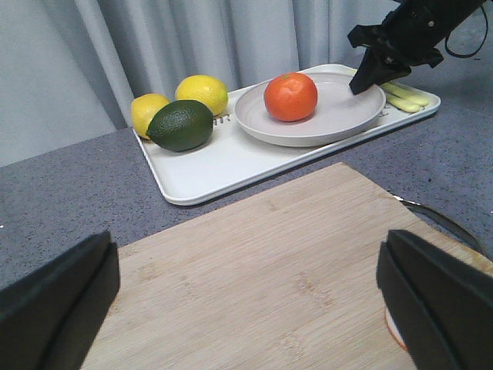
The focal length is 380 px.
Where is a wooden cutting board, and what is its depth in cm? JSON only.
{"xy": [260, 283], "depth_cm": 27.6}
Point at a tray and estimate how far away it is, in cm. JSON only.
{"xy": [235, 159], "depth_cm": 46.5}
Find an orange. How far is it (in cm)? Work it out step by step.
Location: (291, 94)
Edge pixels: (264, 102), (316, 92)
Size in pixels = √((316 - 264)² + (102 - 92)²) = 53 px
Actual size ≈ 7.0 cm
Depth = focal length × actual size / size in pixels = 380 × 7.0 / 53 = 50.2 cm
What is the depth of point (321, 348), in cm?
22.7
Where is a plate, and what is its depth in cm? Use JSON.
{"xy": [343, 115], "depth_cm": 52.3}
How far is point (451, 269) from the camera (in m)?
0.073
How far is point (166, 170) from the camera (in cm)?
46.6
